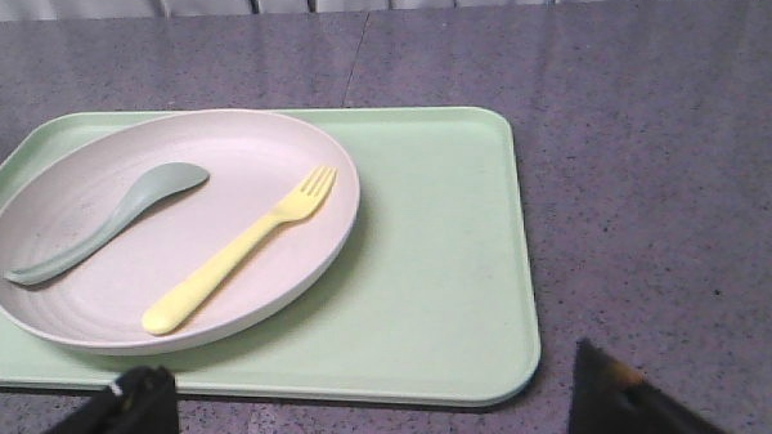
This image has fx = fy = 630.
Is the grey-green spoon at (170,178) to the gripper's left or to its right?
(a) left
(b) right
Answer: (a)
If the jaws kept going straight ahead, would they pass within 4.5cm of the green tray at (418,316)?
(a) Yes
(b) No
Answer: (b)
Estimate the left/right move needed to align the gripper with the fork at (173,309).
(a) left 10.5cm
(b) right 10.5cm
Answer: (a)
How much lateral travel brings the tool tip in line with the plate at (255,152)?
(a) right 8.0cm
(b) left 8.0cm
Answer: (b)
